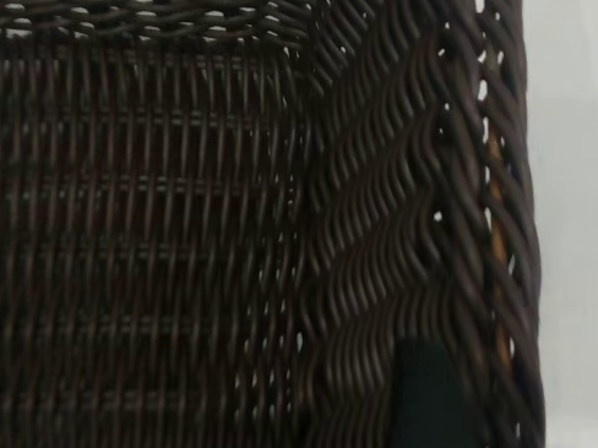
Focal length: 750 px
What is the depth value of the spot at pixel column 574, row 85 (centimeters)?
about 26.9 centimeters
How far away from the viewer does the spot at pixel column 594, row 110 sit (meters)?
about 0.266 meters
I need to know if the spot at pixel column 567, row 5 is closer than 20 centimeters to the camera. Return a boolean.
false
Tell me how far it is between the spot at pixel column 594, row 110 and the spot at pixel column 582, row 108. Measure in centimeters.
about 0.4 centimeters
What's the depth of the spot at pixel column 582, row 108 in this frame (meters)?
about 0.266 meters
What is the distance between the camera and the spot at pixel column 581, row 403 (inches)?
about 9.2 inches
